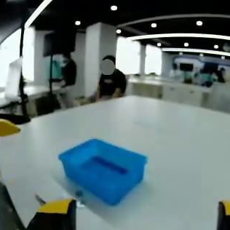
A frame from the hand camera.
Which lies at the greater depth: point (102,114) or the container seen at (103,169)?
Point (102,114).
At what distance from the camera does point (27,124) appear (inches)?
27.3 inches.
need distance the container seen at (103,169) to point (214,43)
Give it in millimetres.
5601 millimetres.
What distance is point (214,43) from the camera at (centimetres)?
404.7 centimetres.
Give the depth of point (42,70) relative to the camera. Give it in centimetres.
391.7 centimetres.
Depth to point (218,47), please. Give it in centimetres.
399.5 centimetres.
